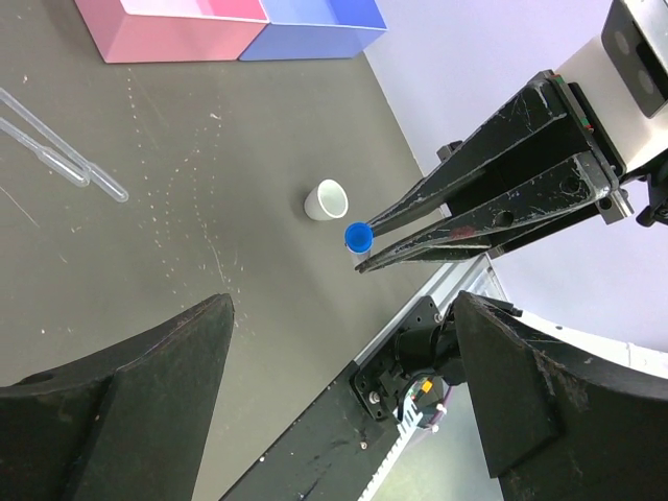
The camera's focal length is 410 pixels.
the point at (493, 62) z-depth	24.1 in
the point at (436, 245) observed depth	8.6 in
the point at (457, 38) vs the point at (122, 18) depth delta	12.2 in
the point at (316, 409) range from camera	16.8 in
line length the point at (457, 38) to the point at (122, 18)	19.4 in
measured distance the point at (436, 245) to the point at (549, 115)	3.2 in
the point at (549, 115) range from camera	7.1 in
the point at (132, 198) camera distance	13.8 in
